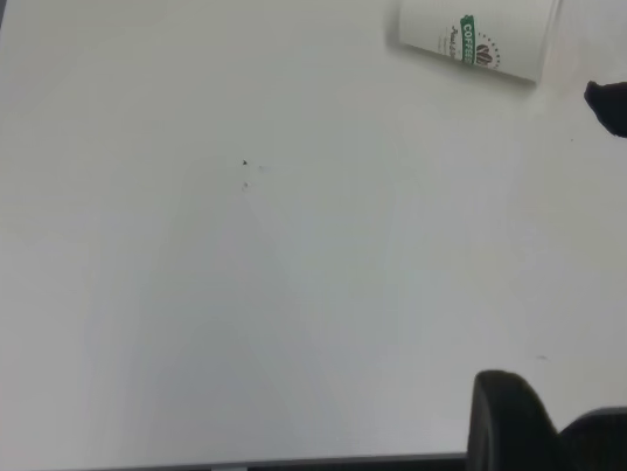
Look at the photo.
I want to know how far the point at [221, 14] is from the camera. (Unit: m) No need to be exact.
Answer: 0.65m
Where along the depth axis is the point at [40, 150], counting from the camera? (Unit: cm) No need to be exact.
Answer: 58cm
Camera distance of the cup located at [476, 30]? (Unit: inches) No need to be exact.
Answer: 23in
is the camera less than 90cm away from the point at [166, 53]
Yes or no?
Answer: yes
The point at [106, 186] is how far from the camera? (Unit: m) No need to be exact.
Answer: 0.56m
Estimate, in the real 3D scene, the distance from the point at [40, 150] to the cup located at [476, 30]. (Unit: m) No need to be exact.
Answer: 0.36m
